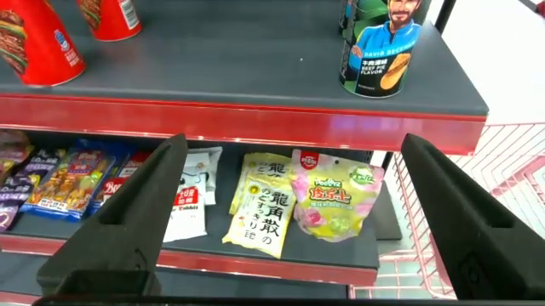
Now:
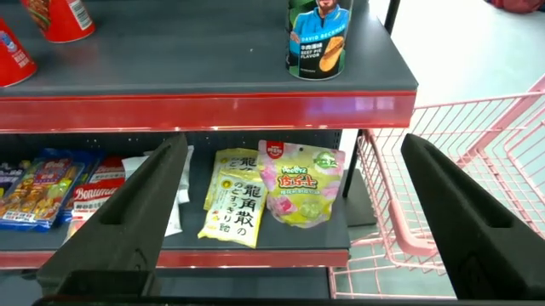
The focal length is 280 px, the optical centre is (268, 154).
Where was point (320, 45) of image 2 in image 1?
[385, 61]
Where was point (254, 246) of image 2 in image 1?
[279, 256]
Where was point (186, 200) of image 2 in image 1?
[213, 202]
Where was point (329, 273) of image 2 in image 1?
[349, 287]
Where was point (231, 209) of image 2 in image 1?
[257, 216]
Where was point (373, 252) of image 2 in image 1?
[396, 270]
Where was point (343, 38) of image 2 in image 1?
[410, 55]
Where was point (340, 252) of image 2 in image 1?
[368, 271]
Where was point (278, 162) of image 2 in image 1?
[312, 173]
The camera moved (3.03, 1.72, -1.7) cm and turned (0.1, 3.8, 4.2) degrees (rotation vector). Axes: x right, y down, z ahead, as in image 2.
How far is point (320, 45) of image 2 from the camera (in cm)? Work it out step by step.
Same point in image 1: (385, 61)
Lens distortion: small
With the camera's turn undone = (385, 61) rotated by (-0.1, -3.8, -4.2) degrees = (357, 56)
Parallax in x = 357 - 320 = 37 px
Pixels from centre = 357 - 268 = 89 px
Depth = (focal length * move right - pixels from centre * move ahead) / parallax = (280 * 3.03 - 89 * (-1.7)) / 37 = (848.4 - (-151.3)) / 37 = 999.7 / 37 = 27.0 cm
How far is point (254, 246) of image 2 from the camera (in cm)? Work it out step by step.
Same point in image 1: (279, 256)
Lens distortion: small
With the camera's turn undone = (279, 256) rotated by (-0.1, -3.8, -4.2) degrees = (268, 256)
Parallax in x = 268 - 254 = 14 px
Pixels from centre = 268 - 268 = 0 px
Depth = (focal length * move right - pixels from centre * move ahead) / parallax = (280 * 3.03 - 0 * (-1.7)) / 14 = (848.4 - 0) / 14 = 848.4 / 14 = 60.6 cm
